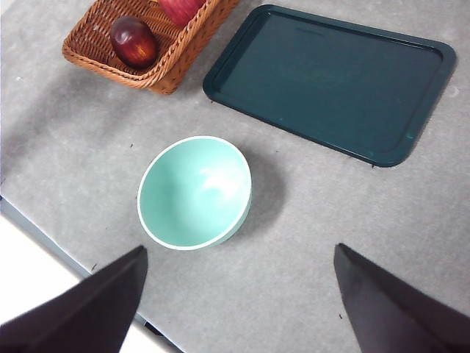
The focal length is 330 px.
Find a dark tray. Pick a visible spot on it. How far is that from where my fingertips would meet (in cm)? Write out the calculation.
Where the fingertips would meet: at (243, 255), depth ≈ 12.3 cm
Dark tray: at (330, 77), depth ≈ 39.6 cm
Ahead = object depth - fingertip depth = 39.6 - 12.3 = 27.3 cm
Right of the fingertips ≈ 10.6 cm
Down from the fingertips ≈ -14.6 cm
Straight-line distance = √(ahead² + right² + down²) = √(27.3² + 10.6² + (-14.6)²) = 32.7 cm
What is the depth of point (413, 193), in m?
0.321
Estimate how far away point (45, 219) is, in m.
0.430
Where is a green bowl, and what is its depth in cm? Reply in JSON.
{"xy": [194, 193], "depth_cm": 38.2}
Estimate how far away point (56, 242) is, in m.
0.412
